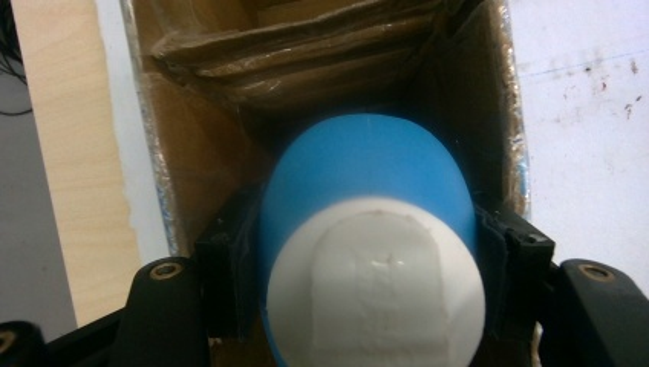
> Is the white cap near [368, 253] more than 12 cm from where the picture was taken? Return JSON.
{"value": false}
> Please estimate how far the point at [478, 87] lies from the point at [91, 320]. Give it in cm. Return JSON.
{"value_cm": 36.5}
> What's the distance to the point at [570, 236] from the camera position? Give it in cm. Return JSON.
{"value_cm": 24.9}
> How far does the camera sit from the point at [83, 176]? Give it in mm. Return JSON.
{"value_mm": 296}
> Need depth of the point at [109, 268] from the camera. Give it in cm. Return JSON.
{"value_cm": 29.6}
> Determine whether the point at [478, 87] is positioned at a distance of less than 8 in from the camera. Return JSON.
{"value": true}
